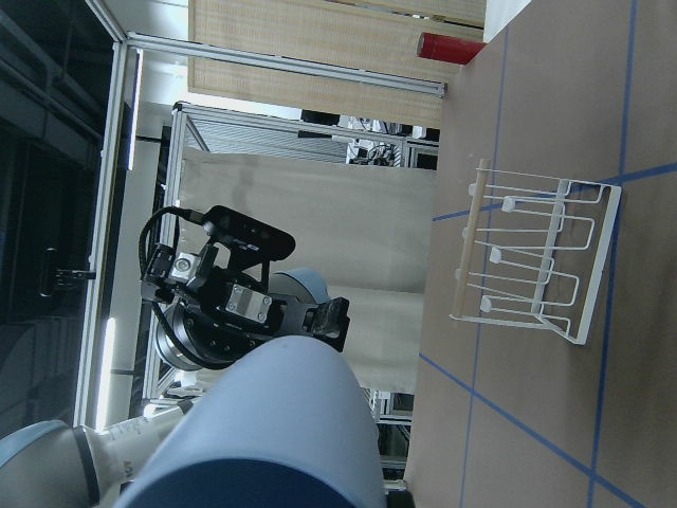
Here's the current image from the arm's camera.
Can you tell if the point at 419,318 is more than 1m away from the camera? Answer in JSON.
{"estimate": true}
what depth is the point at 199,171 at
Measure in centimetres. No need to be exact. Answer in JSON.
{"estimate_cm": 196}
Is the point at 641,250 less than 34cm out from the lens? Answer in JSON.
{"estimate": false}
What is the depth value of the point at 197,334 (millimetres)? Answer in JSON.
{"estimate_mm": 471}
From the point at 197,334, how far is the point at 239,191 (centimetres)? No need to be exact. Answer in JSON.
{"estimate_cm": 155}
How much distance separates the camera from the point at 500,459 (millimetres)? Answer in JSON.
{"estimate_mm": 901}
